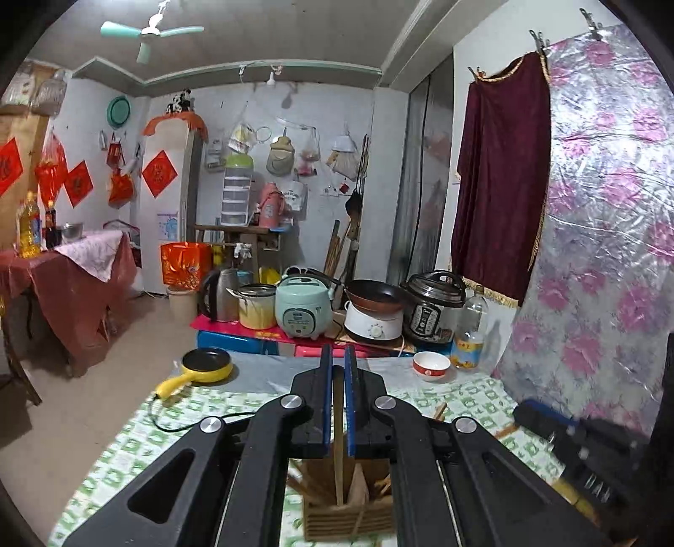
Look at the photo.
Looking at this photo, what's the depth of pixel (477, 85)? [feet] Around 2.6 feet.
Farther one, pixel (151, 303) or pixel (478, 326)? Pixel (151, 303).
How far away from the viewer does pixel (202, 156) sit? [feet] Around 6.7 feet.
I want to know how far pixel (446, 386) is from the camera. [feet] Around 2.2 feet.
